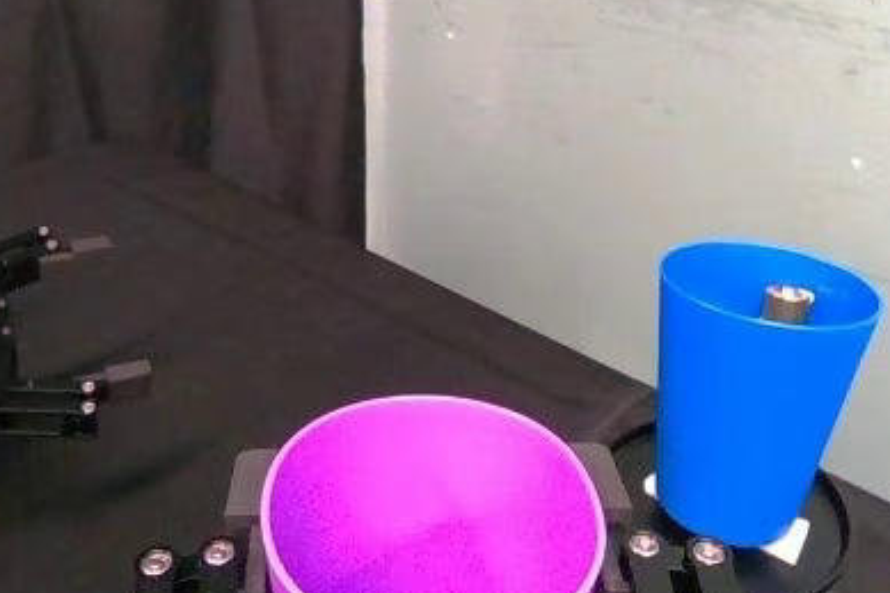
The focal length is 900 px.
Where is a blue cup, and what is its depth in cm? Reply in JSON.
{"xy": [751, 388], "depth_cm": 25.6}
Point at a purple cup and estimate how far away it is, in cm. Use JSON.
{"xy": [435, 530], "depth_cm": 16.6}
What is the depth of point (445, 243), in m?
1.049
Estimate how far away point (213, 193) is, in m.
0.776
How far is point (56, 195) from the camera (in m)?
0.781
